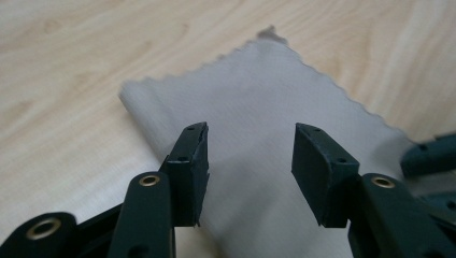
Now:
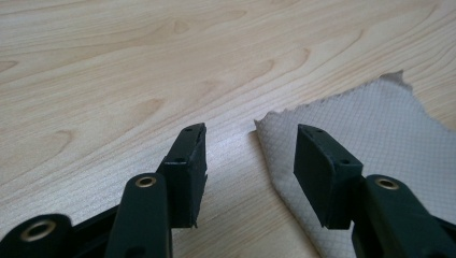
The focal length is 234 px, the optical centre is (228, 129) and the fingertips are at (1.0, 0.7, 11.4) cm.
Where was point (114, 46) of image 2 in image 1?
out of view
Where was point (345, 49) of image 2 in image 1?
[225, 17]
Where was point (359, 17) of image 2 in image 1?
out of view
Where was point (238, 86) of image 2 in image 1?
[111, 72]
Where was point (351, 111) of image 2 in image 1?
[228, 73]
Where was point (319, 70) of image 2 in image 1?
[199, 41]
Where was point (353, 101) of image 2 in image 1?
[230, 64]
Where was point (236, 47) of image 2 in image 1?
[111, 36]
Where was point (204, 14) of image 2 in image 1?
[78, 9]
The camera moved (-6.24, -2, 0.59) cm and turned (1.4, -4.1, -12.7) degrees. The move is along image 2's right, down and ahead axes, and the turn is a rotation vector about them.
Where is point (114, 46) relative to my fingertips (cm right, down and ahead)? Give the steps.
In image 1: out of view, so can't triangulate
Estimated depth ~ 15.8 cm
Right of the camera = (x - centre x) * depth / focal length = (114 - 228) * 15.8 / 234 = -7.7 cm
Down from the camera = (y - centre y) * depth / focal length = (46 - 129) * 15.8 / 234 = -5.6 cm
Offset = (right, down, depth) - fingertips = (-7.7, -5.6, 15.8) - (1.0, 0.7, 11.4) = (-8.7, -6.3, 4.4) cm
Between the fingers? no
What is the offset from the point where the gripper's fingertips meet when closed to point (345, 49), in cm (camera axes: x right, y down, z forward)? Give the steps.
In image 1: (225, 17)
Lens distortion: small
Without the rotation = (225, 17) rotated by (-1.4, 4.1, 12.7) degrees = (266, 27)
Shift in x = 266 - 345 = -79 px
Pixels from centre = 266 - 228 = 38 px
Depth = (focal length * move right - pixels from centre * move ahead) / shift = (234 * (-6.24) - 38 * 0.59) / (-79) = (-1460.16 - 22.42) / (-79) = -1482.58 / (-79) = 18.8 cm
Right of the camera ~ 9.6 cm
Down from the camera ~ -6.4 cm
Offset = (right, down, depth) - fingertips = (9.6, -6.4, 18.8) - (1.0, 0.7, 11.4) = (8.6, -7.1, 7.4) cm
Between the fingers? no
